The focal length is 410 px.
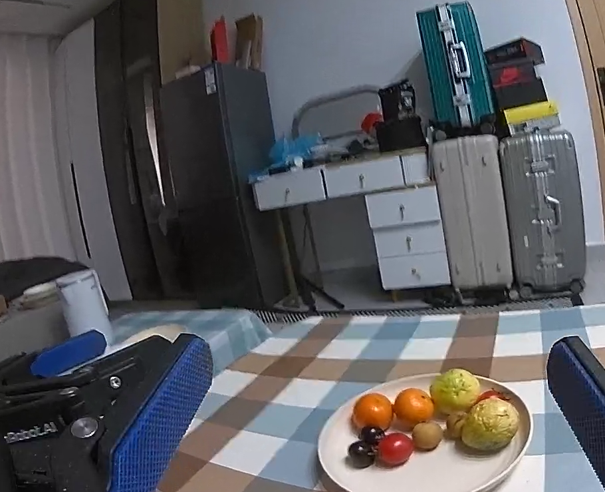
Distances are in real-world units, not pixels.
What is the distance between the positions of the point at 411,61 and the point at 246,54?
1154 millimetres

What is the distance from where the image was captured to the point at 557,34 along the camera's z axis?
1774 millimetres

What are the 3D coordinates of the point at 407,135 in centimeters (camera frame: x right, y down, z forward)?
(50.6, -54.1, 189.7)

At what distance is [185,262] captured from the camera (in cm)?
278.2

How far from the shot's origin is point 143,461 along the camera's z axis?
76 mm

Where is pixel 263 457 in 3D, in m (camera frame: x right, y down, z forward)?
(-0.049, 0.222, 0.391)

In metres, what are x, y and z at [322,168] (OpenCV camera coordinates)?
(0.096, -0.392, 2.060)

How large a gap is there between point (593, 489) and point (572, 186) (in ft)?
5.492

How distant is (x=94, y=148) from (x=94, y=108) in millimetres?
335

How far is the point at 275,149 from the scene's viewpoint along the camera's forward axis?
244.2cm

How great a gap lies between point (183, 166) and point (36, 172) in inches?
69.17

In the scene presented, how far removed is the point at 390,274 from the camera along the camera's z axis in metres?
2.044

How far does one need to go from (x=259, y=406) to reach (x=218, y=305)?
2208 mm

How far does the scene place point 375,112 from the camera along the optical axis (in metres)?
2.321

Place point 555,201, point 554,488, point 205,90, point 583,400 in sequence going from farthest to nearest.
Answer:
1. point 205,90
2. point 555,201
3. point 554,488
4. point 583,400

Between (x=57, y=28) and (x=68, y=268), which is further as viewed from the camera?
(x=57, y=28)

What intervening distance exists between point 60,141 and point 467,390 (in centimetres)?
392.2

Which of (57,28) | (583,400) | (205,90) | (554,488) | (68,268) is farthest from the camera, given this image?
(57,28)

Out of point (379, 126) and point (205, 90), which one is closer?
point (379, 126)

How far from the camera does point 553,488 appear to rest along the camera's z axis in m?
0.238

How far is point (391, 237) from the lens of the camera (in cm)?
198.8

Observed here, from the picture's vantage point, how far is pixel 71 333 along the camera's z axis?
1.110m
